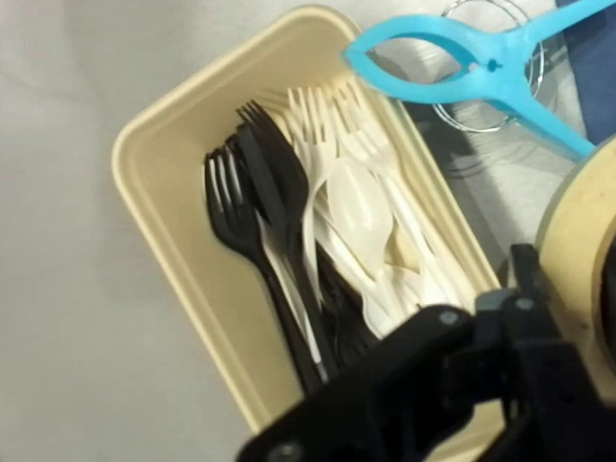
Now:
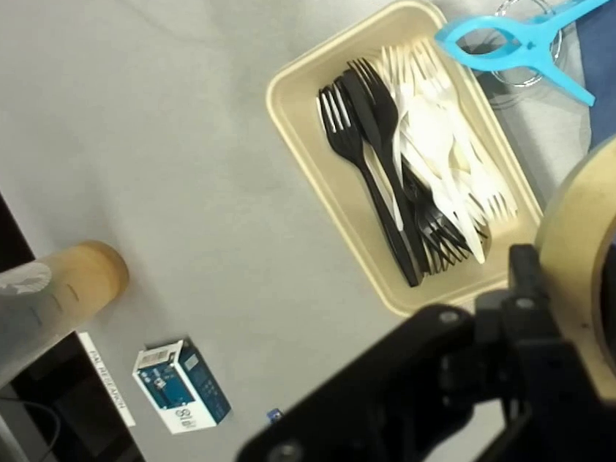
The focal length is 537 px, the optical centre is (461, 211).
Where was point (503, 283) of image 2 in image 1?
[470, 452]
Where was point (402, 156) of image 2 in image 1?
[319, 246]
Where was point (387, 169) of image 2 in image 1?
[295, 266]
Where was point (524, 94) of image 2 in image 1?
[498, 153]
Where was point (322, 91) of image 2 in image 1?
[210, 156]
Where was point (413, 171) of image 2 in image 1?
[337, 270]
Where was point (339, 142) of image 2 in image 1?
[228, 227]
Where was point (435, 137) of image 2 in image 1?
[366, 218]
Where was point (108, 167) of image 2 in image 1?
out of view
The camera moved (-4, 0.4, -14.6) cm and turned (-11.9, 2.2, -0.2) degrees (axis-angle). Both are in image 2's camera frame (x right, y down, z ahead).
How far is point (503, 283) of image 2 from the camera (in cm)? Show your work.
Same point in image 1: (470, 452)
Lens distortion: small
With the camera's turn undone = (470, 452) rotated by (11.9, -2.2, 0.2) degrees = (449, 328)
Disparity in x = 449 - 503 = -54 px
Pixels from centre = 449 - 461 = -12 px
Depth = (focal length · move right - pixels from centre · move ahead) / disparity = (537 · (-4) - (-12) · (-14.6)) / (-54) = (-2148 - 175.2) / (-54) = -2323.2 / (-54) = 43.0 cm
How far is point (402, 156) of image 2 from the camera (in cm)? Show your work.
Same point in image 1: (319, 246)
Lens distortion: small
With the camera's turn undone = (319, 246) rotated by (11.9, -2.2, 0.2) degrees = (295, 133)
Disparity in x = 295 - 402 = -107 px
Pixels from centre = 295 - 461 = -166 px
Depth = (focal length · move right - pixels from centre · move ahead) / disparity = (537 · (-4) - (-166) · (-14.6)) / (-107) = (-2148 - 2423.6) / (-107) = -4571.6 / (-107) = 42.7 cm
